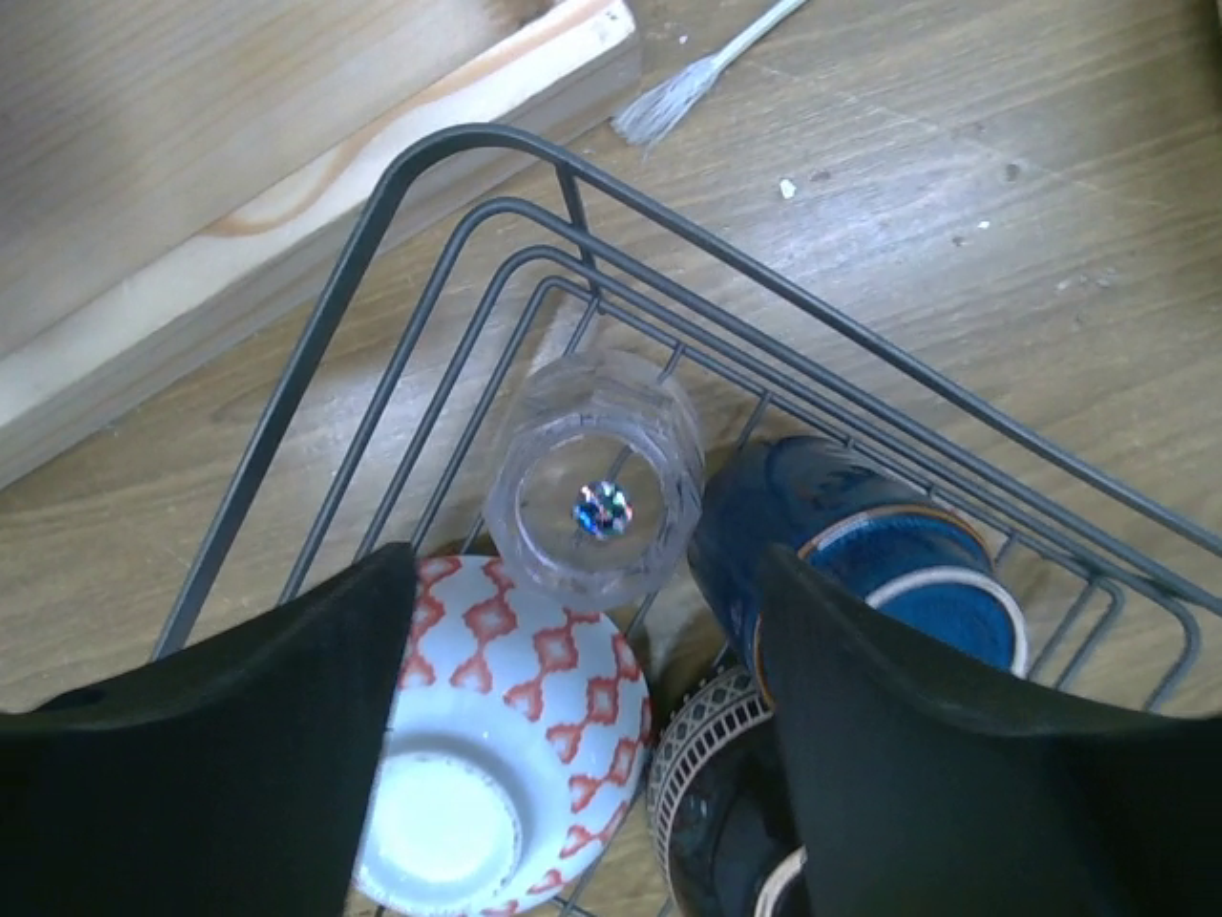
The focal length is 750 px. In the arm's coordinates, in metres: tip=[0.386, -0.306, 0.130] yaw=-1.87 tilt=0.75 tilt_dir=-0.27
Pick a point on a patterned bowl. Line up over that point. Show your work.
Patterned bowl: at (510, 765)
Going straight down, the gripper lands at: (590, 540)
Error right in the picture ≈ -0.024 m
Error up in the picture ≈ -0.066 m
Picture right, in the arm's axes = (cos(yaw), sin(yaw)) = (cos(-1.87), sin(-1.87)) = (-0.295, -0.956)
Picture up, in the arm's axes = (-sin(yaw), cos(yaw)) = (0.956, -0.295)
Move = error right × picture right + error up × picture up = -0.024 × (-0.295, -0.956) + (-0.066) × (0.956, -0.295) = (-0.056, 0.042) m
New position = tip + move = (0.386, -0.306) + (-0.056, 0.042) = (0.330, -0.264) m
Distance to move = √((-0.056)² + 0.042²) = 0.070 m
Lined up to begin with (within 0.02 m)? 0.070 ≥ 0.02, so no
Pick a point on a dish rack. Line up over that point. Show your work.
Dish rack: at (749, 371)
Going straight down, the gripper lands at: (590, 540)
Error right in the picture ≈ 0.048 m
Error up in the picture ≈ 0.038 m
Picture right, in the arm's axes = (cos(yaw), sin(yaw)) = (cos(-1.87), sin(-1.87)) = (-0.295, -0.956)
Picture up, in the arm's axes = (-sin(yaw), cos(yaw)) = (0.956, -0.295)
Move = error right × picture right + error up × picture up = 0.048 × (-0.295, -0.956) + 0.038 × (0.956, -0.295) = (0.022, -0.057) m
New position = tip + move = (0.386, -0.306) + (0.022, -0.057) = (0.408, -0.363) m
Distance to move = √(0.022² + (-0.057)²) = 0.061 m
Lined up to begin with (within 0.02 m)? 0.061 ≥ 0.02, so no
